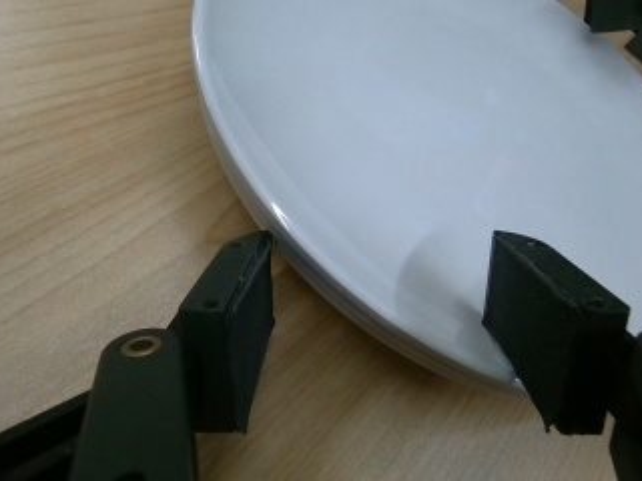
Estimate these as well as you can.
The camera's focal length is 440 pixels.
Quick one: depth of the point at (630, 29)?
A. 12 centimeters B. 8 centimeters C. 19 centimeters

C

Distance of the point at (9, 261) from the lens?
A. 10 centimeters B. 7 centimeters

A

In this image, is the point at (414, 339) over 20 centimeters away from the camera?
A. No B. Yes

A

